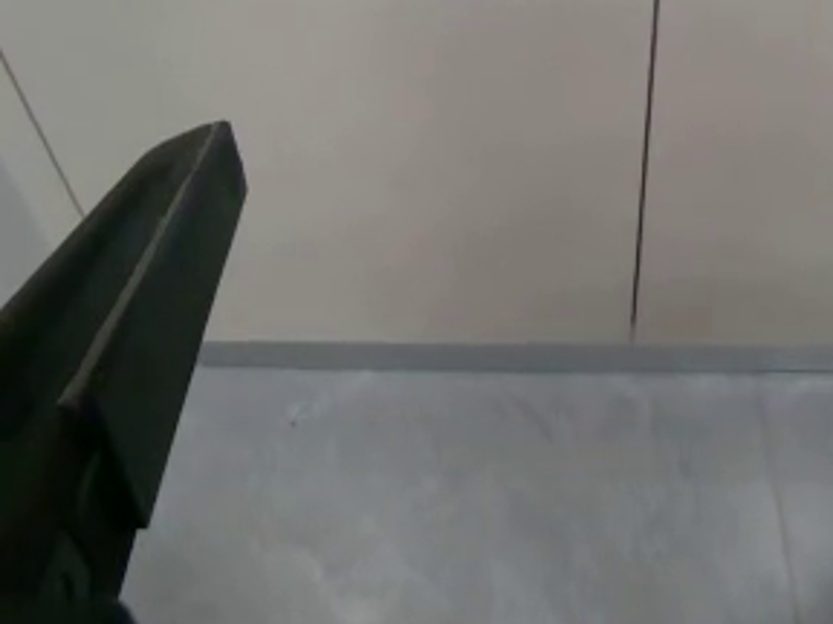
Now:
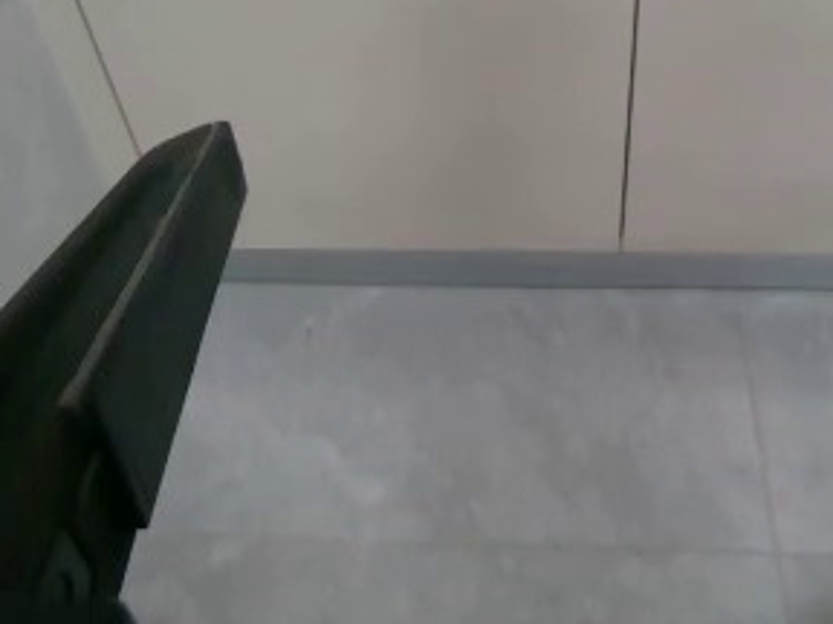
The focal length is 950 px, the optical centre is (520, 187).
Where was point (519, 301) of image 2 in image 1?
[520, 385]
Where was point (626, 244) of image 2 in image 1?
[637, 336]
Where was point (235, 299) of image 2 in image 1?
[213, 384]
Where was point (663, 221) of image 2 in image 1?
[678, 310]
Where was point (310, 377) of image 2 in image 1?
[294, 475]
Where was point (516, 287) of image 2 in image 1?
[517, 368]
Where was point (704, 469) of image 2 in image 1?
[725, 583]
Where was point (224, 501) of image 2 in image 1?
out of view
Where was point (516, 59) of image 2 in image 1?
[513, 150]
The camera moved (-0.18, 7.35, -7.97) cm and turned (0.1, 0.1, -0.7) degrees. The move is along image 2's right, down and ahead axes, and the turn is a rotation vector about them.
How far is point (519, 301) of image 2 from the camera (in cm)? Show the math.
Match in image 1: (520, 385)
Lens distortion: small
Without the rotation = (520, 385) rotated by (-0.1, -0.1, 0.7) degrees = (516, 387)
Parallax in y = 387 - 301 = 86 px
Pixels from centre = 387 - 187 = 200 px
Depth = (focal length * move down - pixels from centre * move ahead) / parallax = (950 * 7.35 - 200 * (-7.97)) / 86 = (6982.5 - (-1594)) / 86 = 8576.5 / 86 = 99.7 cm
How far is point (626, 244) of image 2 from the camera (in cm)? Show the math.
Match in image 1: (637, 336)
Lens distortion: small
Without the rotation = (637, 336) rotated by (-0.1, -0.1, 0.7) degrees = (634, 339)
Parallax in y = 339 - 244 = 95 px
Pixels from centre = 339 - 187 = 152 px
Depth = (focal length * move down - pixels from centre * move ahead) / parallax = (950 * 7.35 - 152 * (-7.97)) / 95 = (6982.5 - (-1211.44)) / 95 = 8193.94 / 95 = 86.3 cm
